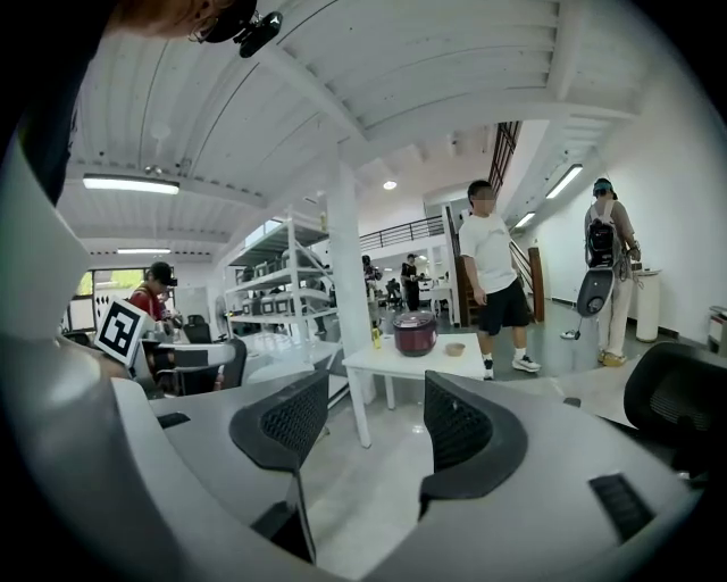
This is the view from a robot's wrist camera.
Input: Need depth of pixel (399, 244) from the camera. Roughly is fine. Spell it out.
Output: Twenty-four feet
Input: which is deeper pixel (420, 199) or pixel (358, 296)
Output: Pixel (420, 199)
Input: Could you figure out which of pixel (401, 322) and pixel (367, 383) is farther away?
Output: Pixel (367, 383)
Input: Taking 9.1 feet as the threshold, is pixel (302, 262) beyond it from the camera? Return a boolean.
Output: False
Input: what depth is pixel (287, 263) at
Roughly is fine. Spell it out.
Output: Five feet
